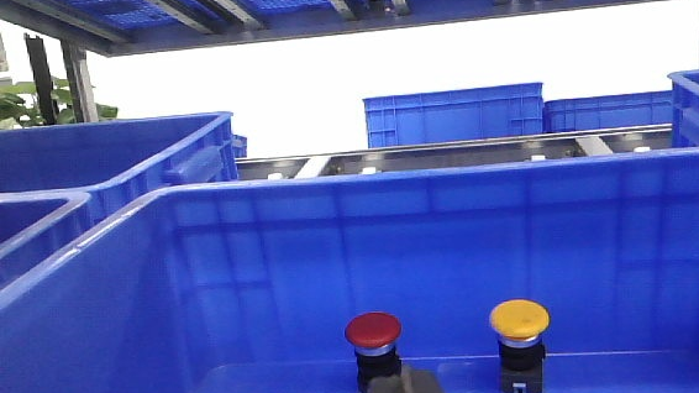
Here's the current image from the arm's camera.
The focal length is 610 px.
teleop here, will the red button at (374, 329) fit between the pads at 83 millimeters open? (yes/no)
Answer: Yes.
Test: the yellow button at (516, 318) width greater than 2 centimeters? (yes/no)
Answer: Yes.
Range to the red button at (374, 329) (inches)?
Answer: Around 16.4 inches.
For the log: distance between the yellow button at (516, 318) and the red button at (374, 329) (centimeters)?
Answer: Looks like 9.6 centimeters.
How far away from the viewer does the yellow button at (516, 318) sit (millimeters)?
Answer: The camera is 401 millimeters from the yellow button at (516, 318).
